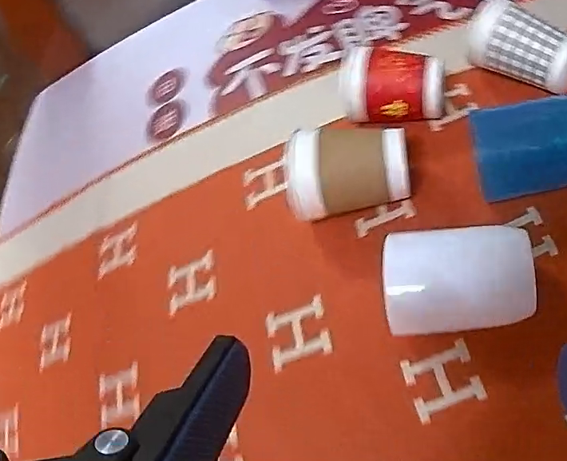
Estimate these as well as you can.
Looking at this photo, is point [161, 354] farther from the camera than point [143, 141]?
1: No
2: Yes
1
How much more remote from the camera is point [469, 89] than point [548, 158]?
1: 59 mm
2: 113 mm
2
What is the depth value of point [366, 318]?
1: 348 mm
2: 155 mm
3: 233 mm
1
